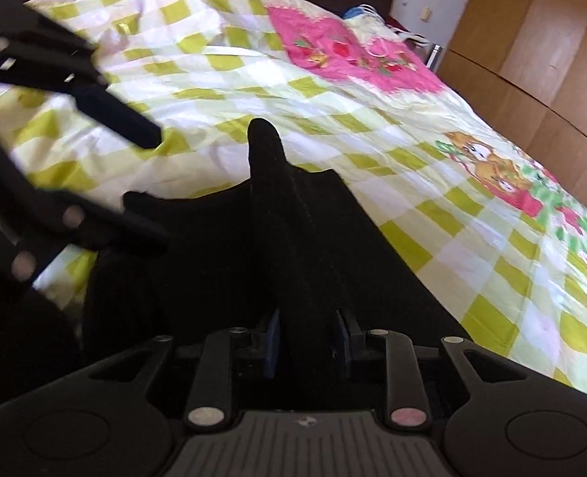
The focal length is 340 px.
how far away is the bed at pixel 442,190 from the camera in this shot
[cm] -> 43.4 cm
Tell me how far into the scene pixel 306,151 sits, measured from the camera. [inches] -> 14.9 in
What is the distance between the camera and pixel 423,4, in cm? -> 149.9 cm
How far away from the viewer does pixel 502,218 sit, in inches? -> 16.8 in
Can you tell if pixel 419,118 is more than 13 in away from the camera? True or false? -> True
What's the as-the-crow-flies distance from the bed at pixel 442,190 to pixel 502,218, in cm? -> 10.3 cm
